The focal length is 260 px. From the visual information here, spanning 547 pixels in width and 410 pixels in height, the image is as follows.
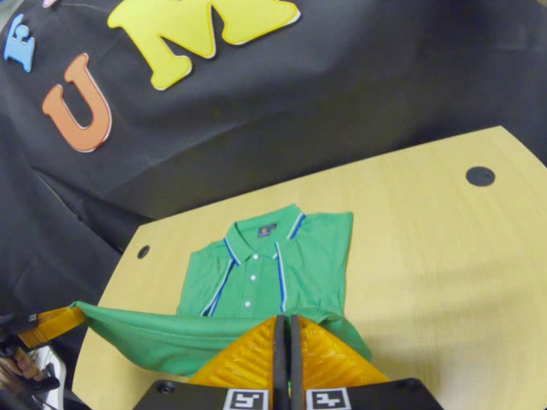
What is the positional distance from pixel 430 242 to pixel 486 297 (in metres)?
0.128

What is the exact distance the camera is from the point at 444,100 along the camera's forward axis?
1.266 feet

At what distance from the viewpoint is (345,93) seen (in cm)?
42.7

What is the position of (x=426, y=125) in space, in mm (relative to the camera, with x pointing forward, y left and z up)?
(440, -312, 189)

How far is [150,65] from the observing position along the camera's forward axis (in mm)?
437

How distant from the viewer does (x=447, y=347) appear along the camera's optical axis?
7.62 inches

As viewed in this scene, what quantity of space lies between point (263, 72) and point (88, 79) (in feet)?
1.576

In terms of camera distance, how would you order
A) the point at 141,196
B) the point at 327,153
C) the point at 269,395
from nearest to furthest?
the point at 269,395 < the point at 327,153 < the point at 141,196

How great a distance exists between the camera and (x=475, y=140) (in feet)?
1.358

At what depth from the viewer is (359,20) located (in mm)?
309

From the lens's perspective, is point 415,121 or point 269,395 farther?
point 415,121

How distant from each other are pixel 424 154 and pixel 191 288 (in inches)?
22.15

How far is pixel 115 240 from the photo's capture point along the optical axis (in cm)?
93.6

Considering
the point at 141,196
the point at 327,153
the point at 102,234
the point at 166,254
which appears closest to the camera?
the point at 327,153

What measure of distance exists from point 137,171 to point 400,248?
67.7cm

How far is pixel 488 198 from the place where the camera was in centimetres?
30.7

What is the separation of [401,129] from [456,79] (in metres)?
0.175

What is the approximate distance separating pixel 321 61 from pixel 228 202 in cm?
44.3

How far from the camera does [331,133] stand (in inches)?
19.73

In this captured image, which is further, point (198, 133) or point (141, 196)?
point (141, 196)

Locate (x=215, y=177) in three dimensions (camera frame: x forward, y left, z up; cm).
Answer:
(63.0, 14.4, 7.8)

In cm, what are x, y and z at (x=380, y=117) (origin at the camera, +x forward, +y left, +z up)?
(45.2, -20.8, 19.6)

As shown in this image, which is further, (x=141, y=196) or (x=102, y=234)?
(x=102, y=234)
